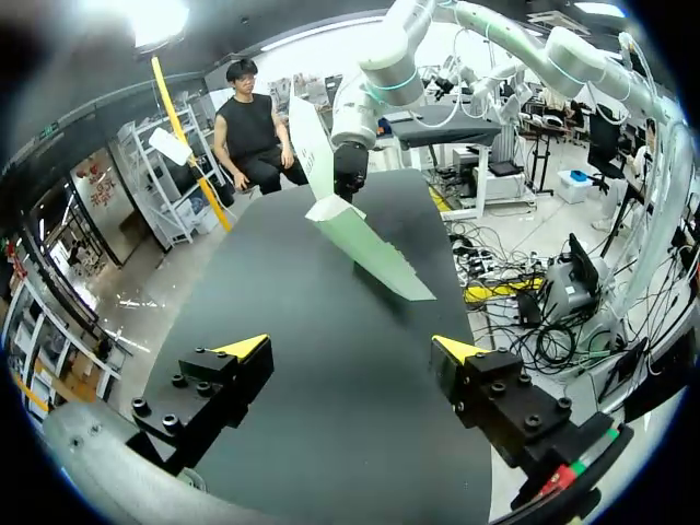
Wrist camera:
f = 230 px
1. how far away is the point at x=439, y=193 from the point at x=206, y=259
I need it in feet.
Just about 8.1 feet.
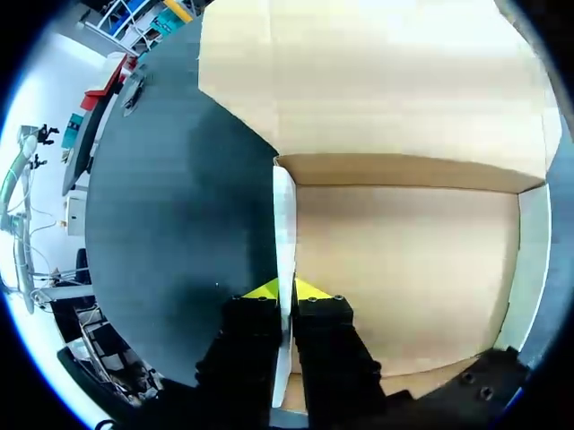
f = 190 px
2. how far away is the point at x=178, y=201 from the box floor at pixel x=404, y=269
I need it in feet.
Just about 0.6 feet.
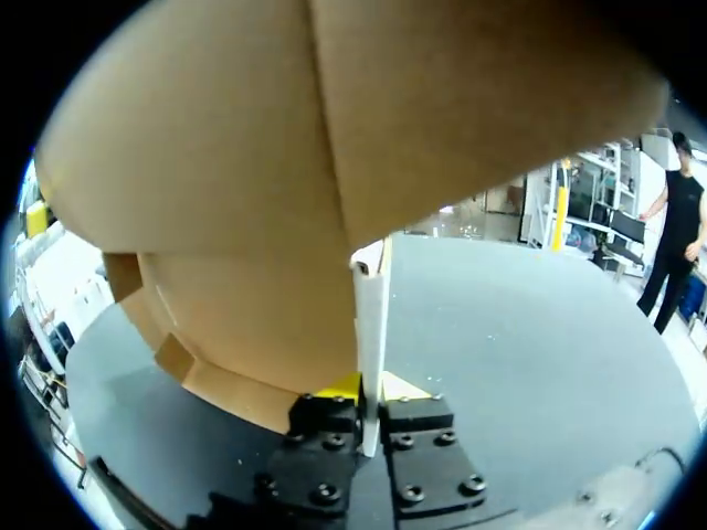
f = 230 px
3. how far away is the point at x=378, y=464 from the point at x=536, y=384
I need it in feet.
Just about 0.5 feet.
